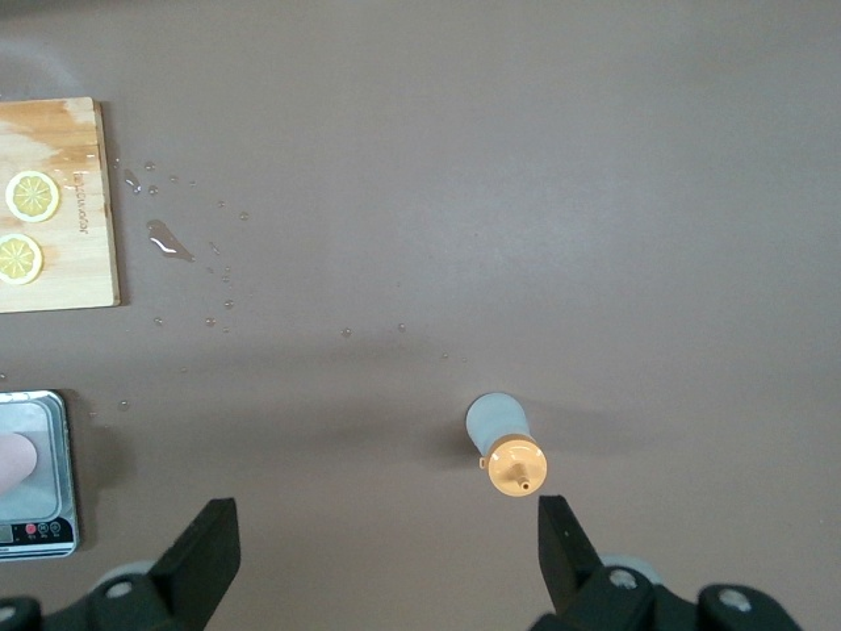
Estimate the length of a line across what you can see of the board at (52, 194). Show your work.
Physical span ≈ 23.9 cm
Edge pixels: (47, 99), (60, 308)
Span in the image = sqrt((60 - 47)^2 + (308 - 99)^2) = 209 px
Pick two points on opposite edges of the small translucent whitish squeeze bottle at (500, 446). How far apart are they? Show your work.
Physical span ≈ 5.2 cm
Edge pixels: (480, 457), (529, 433)
Span in the image = sqrt((529 - 480)^2 + (457 - 433)^2) = 55 px
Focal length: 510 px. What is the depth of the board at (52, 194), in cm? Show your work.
Distance from the camera = focal length * physical span / span in the image = 510 * 23.9 / 209 = 58.3 cm
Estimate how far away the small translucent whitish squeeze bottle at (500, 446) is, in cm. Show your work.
Distance from the camera = focal length * physical span / span in the image = 510 * 5.2 / 55 = 48.2 cm
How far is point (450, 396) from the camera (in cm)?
61.3
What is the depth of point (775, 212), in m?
0.59
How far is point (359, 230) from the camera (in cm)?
60.0
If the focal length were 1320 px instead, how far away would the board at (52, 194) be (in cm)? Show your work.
Distance from the camera = focal length * physical span / span in the image = 1320 * 23.9 / 209 = 150.9 cm
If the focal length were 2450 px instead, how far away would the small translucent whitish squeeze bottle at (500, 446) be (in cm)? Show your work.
Distance from the camera = focal length * physical span / span in the image = 2450 * 5.2 / 55 = 231.6 cm
